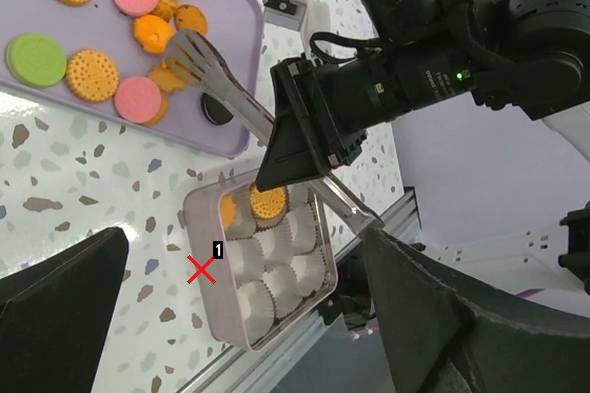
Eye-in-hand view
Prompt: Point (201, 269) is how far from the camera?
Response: 45.0 cm

